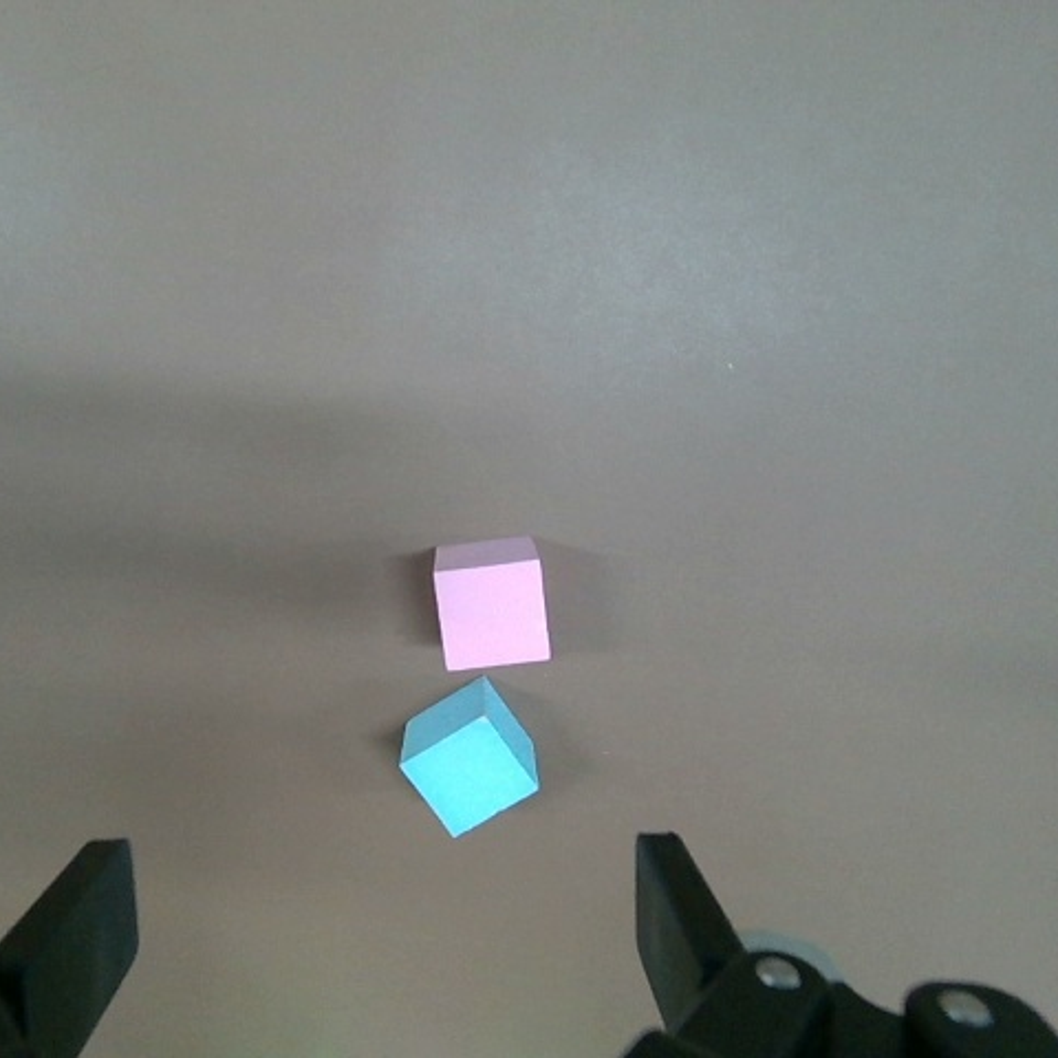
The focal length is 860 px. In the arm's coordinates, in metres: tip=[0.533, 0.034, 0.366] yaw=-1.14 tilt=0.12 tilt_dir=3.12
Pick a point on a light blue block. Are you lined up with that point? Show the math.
Light blue block: pixel (470, 759)
Where the gripper would land: (452, 493)
Offset right in the picture ≈ 0.011 m
Offset up in the picture ≈ -0.149 m
Picture right, in the arm's axes = (cos(yaw), sin(yaw)) = (cos(-1.14), sin(-1.14)) = (0.418, -0.909)
Picture up, in the arm's axes = (-sin(yaw), cos(yaw)) = (0.909, 0.418)
Move = offset right * picture right + offset up * picture up = 0.011 * (0.418, -0.909) + (-0.149) * (0.909, 0.418) = (-0.131, -0.072) m
New position = tip + move = (0.533, 0.034) + (-0.131, -0.072) = (0.402, -0.038) m
Length of the move = sqrt((-0.131)^2 + (-0.072)^2) = 0.149 m
Lined up (within 0.02 m)? 0.149 >= 0.02, so no
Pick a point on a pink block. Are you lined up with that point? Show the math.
Pink block: pixel (490, 602)
Where the gripper would land: (452, 493)
Offset right in the picture ≈ 0.022 m
Offset up in the picture ≈ -0.051 m
Picture right, in the arm's axes = (cos(yaw), sin(yaw)) = (cos(-1.14), sin(-1.14)) = (0.418, -0.909)
Picture up, in the arm's axes = (-sin(yaw), cos(yaw)) = (0.909, 0.418)
Move = offset right * picture right + offset up * picture up = 0.022 * (0.418, -0.909) + (-0.051) * (0.909, 0.418) = (-0.037, -0.041) m
New position = tip + move = (0.533, 0.034) + (-0.037, -0.041) = (0.496, -0.007) m
Length of the move = sqrt((-0.037)^2 + (-0.041)^2) = 0.055 m
Lined up (within 0.02 m)? 0.055 >= 0.02, so no
